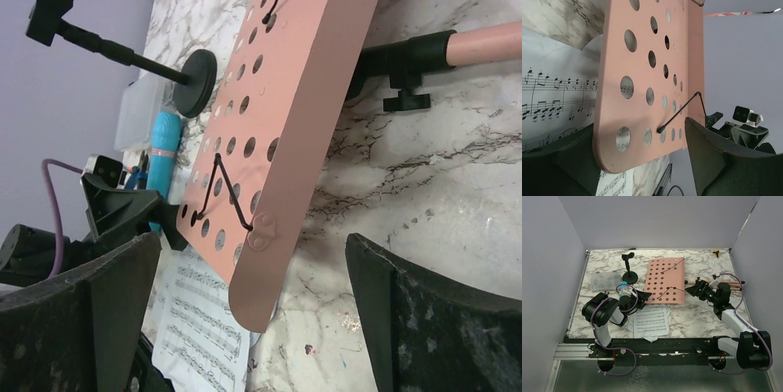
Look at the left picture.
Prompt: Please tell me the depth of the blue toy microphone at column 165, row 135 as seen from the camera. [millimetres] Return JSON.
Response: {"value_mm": 511}

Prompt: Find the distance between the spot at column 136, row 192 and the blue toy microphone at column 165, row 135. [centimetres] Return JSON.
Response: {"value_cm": 18}

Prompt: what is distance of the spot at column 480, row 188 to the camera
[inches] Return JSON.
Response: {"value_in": 8}

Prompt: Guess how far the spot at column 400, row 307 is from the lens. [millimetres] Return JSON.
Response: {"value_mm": 89}

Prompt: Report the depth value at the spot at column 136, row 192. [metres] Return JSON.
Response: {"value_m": 0.35}

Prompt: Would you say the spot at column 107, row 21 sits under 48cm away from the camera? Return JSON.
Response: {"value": false}

